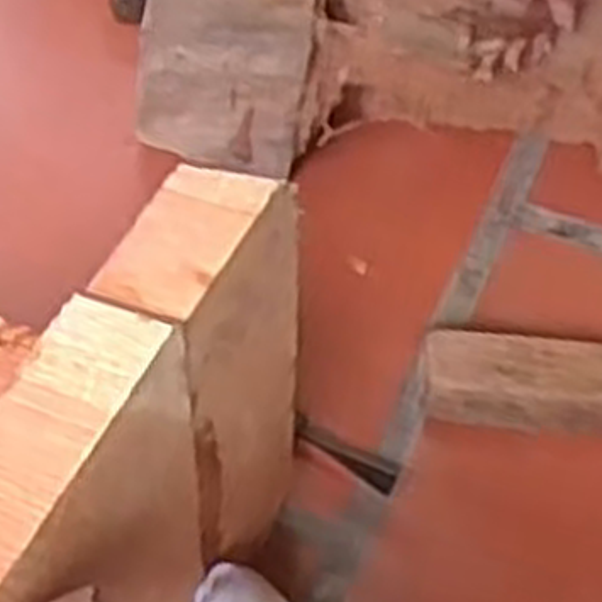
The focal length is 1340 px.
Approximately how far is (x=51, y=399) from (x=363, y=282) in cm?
37.1

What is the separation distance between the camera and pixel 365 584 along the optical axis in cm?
65.6

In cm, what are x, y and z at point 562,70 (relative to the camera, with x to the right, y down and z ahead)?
(14.4, -12.7, 78.3)

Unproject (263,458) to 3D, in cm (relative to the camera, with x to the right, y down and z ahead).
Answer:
(-1.7, 7.2, 60.9)

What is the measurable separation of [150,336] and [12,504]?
78mm

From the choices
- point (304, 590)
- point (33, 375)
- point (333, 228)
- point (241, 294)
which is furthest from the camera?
point (333, 228)

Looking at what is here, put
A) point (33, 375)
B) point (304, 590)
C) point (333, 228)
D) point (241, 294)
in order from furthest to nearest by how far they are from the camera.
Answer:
1. point (333, 228)
2. point (304, 590)
3. point (241, 294)
4. point (33, 375)

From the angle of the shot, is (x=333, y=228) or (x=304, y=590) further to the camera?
(x=333, y=228)

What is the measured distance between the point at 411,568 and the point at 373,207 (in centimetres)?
23.6

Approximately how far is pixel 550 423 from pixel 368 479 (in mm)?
106

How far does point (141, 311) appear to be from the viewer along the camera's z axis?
464 mm

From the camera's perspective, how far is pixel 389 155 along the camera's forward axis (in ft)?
2.65

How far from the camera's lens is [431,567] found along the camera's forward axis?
657 millimetres

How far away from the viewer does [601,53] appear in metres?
0.79

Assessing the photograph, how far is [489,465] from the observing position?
0.70 meters

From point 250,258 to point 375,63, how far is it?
297 mm

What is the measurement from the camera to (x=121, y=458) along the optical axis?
0.44 metres

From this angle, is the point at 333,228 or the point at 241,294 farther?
the point at 333,228

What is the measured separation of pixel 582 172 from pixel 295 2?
209 mm

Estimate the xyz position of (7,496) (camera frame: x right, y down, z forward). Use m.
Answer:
(-0.090, 0.060, 0.403)

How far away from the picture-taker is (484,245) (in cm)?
80.6

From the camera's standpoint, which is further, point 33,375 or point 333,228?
point 333,228

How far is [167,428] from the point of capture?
475 millimetres
